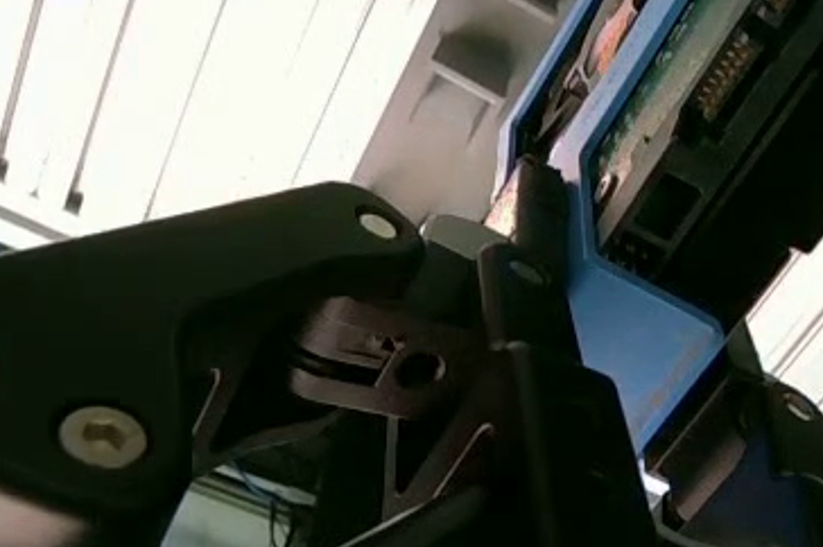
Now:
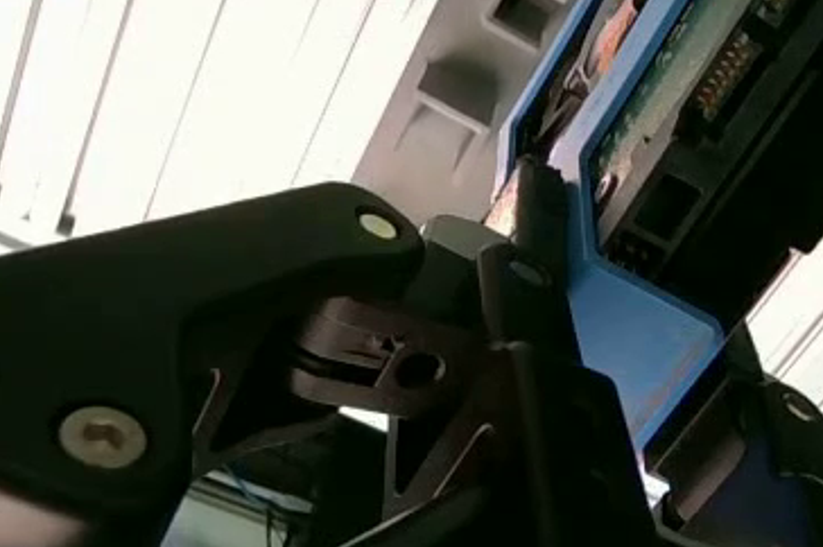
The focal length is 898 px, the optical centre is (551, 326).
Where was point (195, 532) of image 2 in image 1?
[199, 525]
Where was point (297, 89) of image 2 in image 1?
[308, 62]
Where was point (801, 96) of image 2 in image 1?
moved
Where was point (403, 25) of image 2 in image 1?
out of view
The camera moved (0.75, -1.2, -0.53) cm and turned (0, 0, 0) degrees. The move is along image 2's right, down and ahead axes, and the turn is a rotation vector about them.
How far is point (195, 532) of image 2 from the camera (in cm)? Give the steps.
Match in image 1: (199, 525)
Lens distortion: small
With the camera's turn undone = (199, 525) rotated by (0, 0, 0) degrees = (199, 525)
Parallax in y = 525 - 532 = -7 px, too small to triangulate
Depth by eye ≈ 148.8 cm
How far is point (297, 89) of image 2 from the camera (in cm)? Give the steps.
Match in image 1: (308, 62)
Lens distortion: small
With the camera's turn undone = (308, 62) rotated by (0, 0, 0) degrees = (308, 62)
Parallax in y = 62 - 89 = -27 px
Pixels from centre = 62 - 326 = -264 px
Depth = (focal length · move down - pixels from centre · move ahead) / parallax = (898 · (-1.2) - (-264) · (-0.53)) / (-27) = (-1077.6 - 139.92) / (-27) = -1217.52 / (-27) = 45.1 cm
